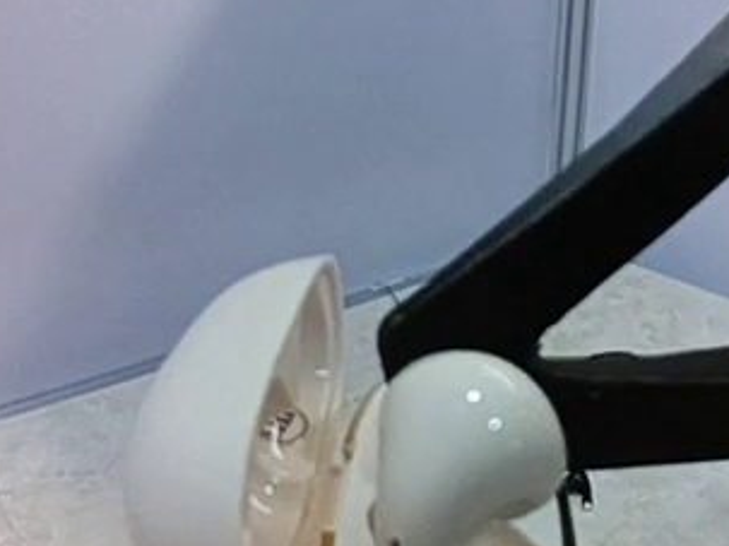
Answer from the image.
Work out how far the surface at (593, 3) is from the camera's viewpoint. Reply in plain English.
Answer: Roughly 90.6cm.
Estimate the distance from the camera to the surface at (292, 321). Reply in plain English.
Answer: Its depth is about 8.4cm.
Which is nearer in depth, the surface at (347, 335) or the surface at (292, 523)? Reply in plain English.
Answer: Should be the surface at (292, 523).
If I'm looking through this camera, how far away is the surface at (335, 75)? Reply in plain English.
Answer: The surface at (335, 75) sits about 73.0cm away.
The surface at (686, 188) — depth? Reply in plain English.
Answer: Roughly 8.1cm from the viewpoint.
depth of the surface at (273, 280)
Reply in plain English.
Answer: 8.9cm or so.
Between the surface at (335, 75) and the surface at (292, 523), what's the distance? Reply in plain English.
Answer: Close to 68.5cm.
